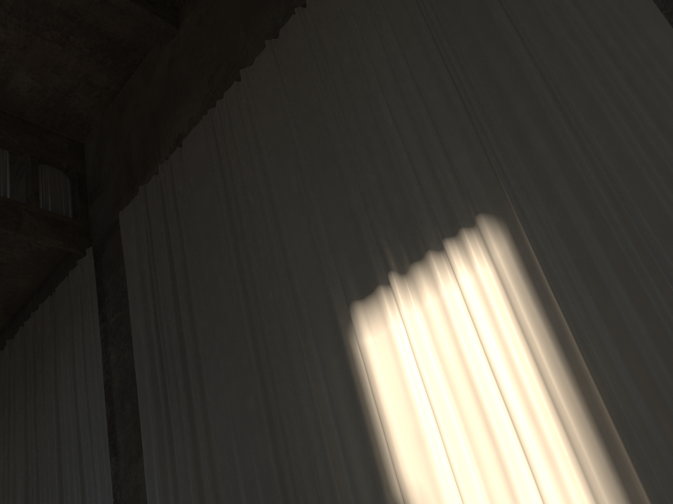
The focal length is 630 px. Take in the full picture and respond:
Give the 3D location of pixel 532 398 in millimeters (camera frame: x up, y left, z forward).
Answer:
(-1145, -1532, 4843)

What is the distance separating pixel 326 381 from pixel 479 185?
8.03 feet

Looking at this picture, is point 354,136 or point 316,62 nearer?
point 354,136

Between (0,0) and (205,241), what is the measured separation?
216 inches

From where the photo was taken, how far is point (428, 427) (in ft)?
17.9

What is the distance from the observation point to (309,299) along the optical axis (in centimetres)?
692

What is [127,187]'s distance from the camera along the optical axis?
443 inches

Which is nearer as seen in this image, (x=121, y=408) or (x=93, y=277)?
(x=121, y=408)

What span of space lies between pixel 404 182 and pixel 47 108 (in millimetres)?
8743

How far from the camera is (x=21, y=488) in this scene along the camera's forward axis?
36.0ft

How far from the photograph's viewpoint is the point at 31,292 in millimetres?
13089

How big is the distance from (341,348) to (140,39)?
7.89 metres

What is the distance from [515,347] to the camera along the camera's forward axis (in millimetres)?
5091

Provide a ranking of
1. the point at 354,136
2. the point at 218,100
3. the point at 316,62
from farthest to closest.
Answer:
1. the point at 218,100
2. the point at 316,62
3. the point at 354,136

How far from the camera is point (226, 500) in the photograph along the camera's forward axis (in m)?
7.04

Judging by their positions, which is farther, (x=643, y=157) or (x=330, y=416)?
(x=330, y=416)

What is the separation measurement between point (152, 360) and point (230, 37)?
4970 mm

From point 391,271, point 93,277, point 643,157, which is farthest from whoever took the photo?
point 93,277

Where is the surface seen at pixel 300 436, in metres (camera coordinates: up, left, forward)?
(-1.95, 0.38, 6.52)

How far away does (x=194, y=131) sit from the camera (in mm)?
9707

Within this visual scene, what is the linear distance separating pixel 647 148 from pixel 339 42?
13.4 ft

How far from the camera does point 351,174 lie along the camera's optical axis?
707cm

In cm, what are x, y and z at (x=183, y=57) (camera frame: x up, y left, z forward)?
(318, 253, 1092)
